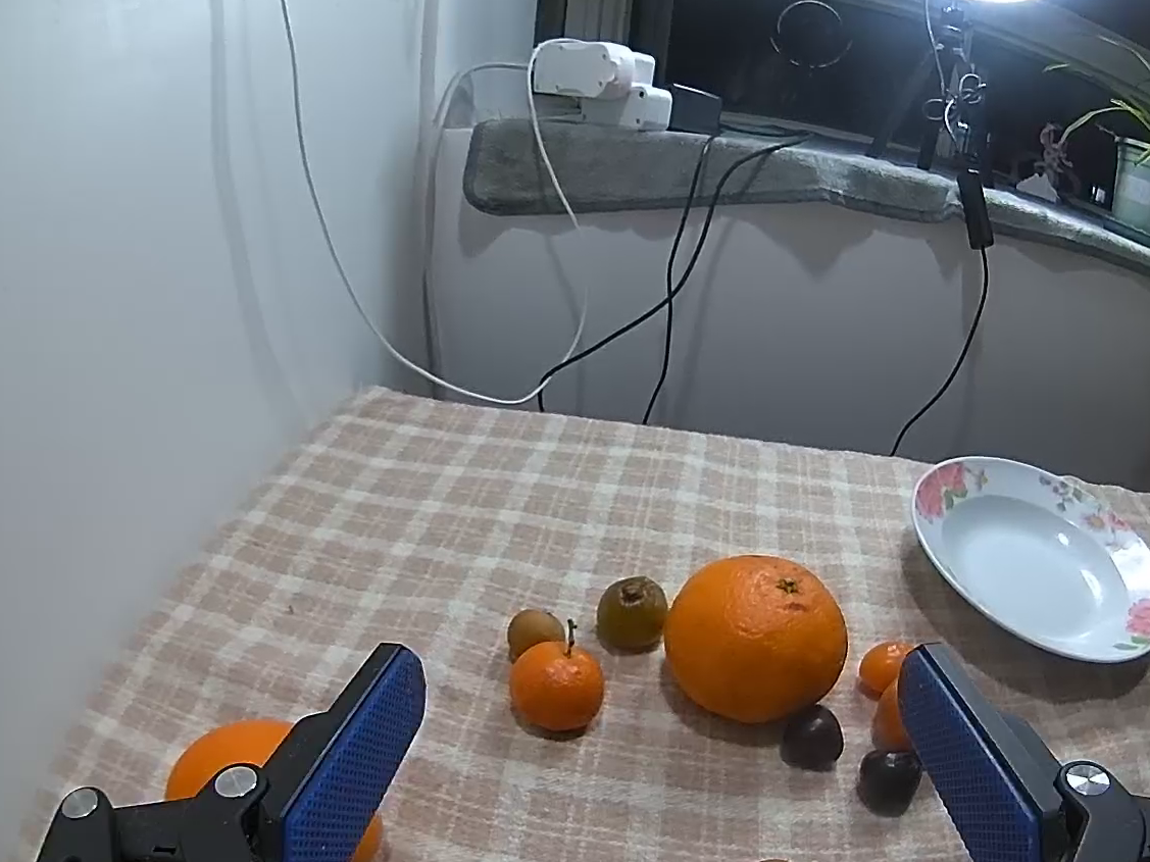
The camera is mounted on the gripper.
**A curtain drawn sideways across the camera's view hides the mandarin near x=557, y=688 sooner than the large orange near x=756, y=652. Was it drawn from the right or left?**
left

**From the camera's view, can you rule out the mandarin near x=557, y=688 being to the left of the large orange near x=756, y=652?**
no

